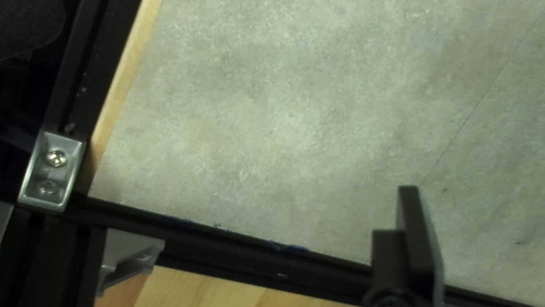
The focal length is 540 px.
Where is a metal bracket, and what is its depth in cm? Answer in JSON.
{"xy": [58, 150], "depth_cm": 24.8}
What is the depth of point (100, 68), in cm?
23.9
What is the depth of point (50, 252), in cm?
23.4
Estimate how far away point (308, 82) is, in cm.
26.7
